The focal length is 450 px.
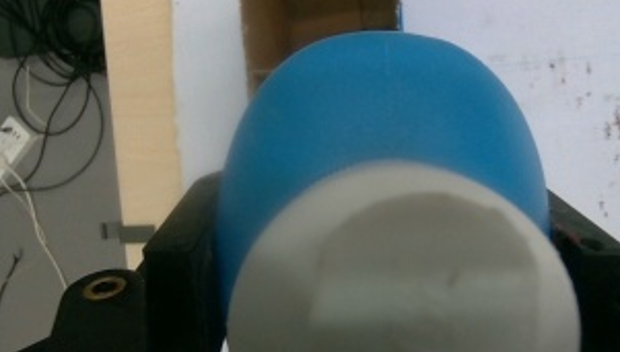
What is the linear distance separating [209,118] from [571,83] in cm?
35.4

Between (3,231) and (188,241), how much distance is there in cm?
154.6

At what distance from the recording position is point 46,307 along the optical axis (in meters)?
1.338

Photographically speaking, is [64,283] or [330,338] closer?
[330,338]

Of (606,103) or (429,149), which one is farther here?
(606,103)

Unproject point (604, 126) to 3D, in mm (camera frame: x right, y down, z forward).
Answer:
(270, -45, 401)

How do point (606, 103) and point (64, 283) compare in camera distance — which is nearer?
point (606, 103)

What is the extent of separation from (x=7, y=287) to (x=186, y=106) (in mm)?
1241

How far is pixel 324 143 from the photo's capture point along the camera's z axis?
7.2 centimetres

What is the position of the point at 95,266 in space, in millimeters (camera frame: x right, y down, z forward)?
(-614, 260, 1294)

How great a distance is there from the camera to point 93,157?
4.111 ft

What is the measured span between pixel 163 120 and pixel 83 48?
83.5 centimetres

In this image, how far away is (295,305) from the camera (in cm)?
5.7

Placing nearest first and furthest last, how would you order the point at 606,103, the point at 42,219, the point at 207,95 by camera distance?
the point at 606,103
the point at 207,95
the point at 42,219

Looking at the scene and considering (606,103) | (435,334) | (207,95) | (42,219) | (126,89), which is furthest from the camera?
(42,219)

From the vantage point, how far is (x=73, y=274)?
4.295ft

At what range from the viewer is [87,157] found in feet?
4.121

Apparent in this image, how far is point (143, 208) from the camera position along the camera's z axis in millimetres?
514

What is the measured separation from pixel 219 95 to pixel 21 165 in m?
1.108

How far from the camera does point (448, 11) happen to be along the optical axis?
415 millimetres

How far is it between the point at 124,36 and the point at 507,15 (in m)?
0.398

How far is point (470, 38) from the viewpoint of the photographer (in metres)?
0.414

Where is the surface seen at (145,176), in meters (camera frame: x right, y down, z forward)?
(-0.186, 0.000, 0.509)
